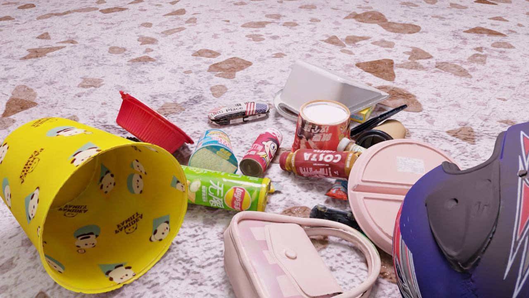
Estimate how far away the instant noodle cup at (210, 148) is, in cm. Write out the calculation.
Edges: (188, 164), (238, 164)
Actual span ≈ 10.5 cm
Span in the image = 238 - 188 = 50 px
Focal length ≈ 380 px
Depth = focal length * actual span / span in the image = 380 * 10.5 / 50 = 79.8 cm
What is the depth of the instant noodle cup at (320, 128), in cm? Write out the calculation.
Edges: (296, 125), (349, 125)
Actual span ≈ 11.8 cm
Span in the image = 349 - 296 = 53 px
Depth = focal length * actual span / span in the image = 380 * 11.8 / 53 = 84.6 cm
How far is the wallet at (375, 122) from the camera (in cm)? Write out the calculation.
Edges: (350, 134), (407, 105)
Actual span ≈ 14.9 cm
Span in the image = sqrt((407 - 350)^2 + (134 - 105)^2) = 64 px
Depth = focal length * actual span / span in the image = 380 * 14.9 / 64 = 88.5 cm
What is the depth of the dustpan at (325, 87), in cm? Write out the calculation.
Edges: (295, 61), (388, 97)
Actual span ≈ 26.5 cm
Span in the image = sqrt((388 - 295)^2 + (97 - 61)^2) = 100 px
Depth = focal length * actual span / span in the image = 380 * 26.5 / 100 = 100.7 cm
